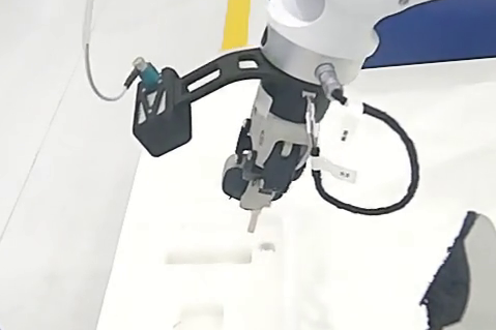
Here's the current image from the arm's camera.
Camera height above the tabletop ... 476 millimetres.
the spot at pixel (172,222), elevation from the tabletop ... 26 millimetres.
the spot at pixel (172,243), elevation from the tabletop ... 25 millimetres.
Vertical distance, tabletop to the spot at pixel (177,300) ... 25 millimetres.
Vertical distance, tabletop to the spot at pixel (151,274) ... 28 millimetres.
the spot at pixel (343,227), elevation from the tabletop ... 0 millimetres.
